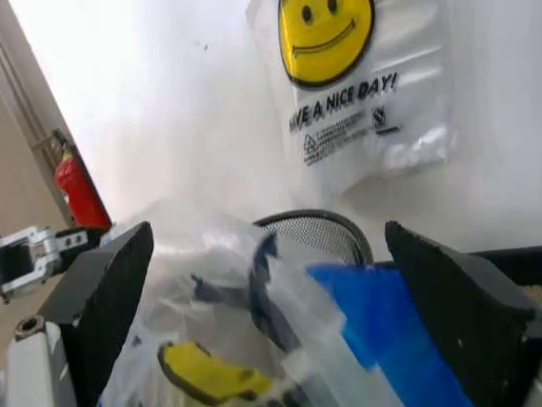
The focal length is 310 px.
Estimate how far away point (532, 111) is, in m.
0.40
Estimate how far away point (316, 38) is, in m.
0.44
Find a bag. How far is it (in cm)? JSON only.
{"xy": [360, 71], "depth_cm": 46.3}
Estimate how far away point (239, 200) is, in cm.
70.5
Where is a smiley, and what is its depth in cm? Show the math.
Position in the image: (325, 33)
Edge pixels: (280, 43), (369, 43)
Size in the image = 369 - 280 = 89 px
True size: about 13.3 cm
Distance from the camera = focal length * true size / size in the image = 310 * 13.3 / 89 = 46.3 cm
